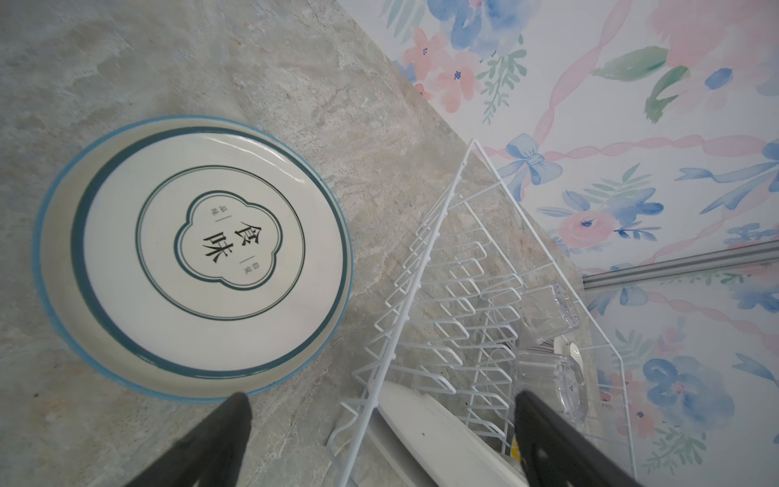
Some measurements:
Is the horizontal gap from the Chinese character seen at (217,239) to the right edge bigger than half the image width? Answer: yes
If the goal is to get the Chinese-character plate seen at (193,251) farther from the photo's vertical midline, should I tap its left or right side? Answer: right
